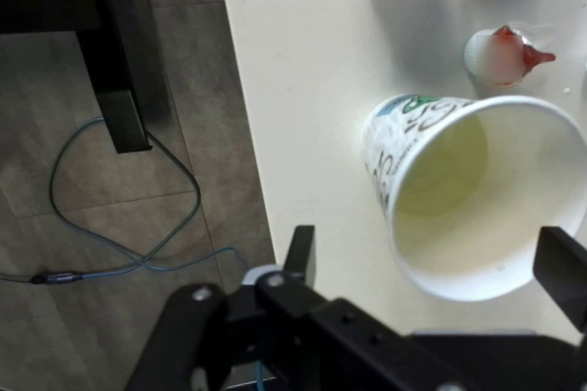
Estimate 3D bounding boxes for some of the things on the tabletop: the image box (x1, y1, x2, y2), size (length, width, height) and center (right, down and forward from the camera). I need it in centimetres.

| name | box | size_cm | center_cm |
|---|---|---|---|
| small creamer cup | [464, 29, 518, 88] | [3.1, 1.9, 2.9] | [10.9, -7.9, 23.1] |

